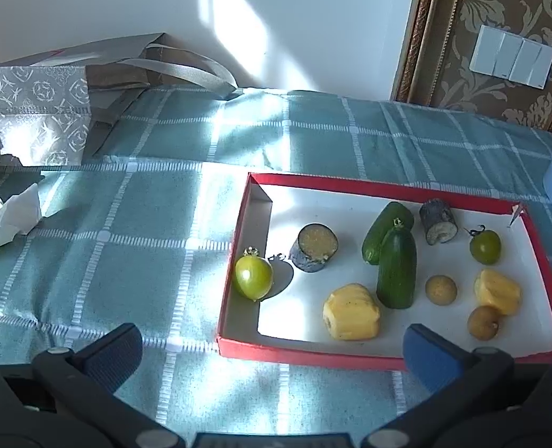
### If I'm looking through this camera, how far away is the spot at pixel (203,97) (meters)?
0.554 meters

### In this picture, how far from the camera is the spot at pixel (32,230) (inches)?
14.3 inches

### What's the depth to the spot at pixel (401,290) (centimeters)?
31.5 centimeters

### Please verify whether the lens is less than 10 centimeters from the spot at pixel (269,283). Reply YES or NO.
NO

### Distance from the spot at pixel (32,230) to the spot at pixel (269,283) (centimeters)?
26.1 centimeters

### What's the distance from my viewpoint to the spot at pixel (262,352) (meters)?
0.274 meters

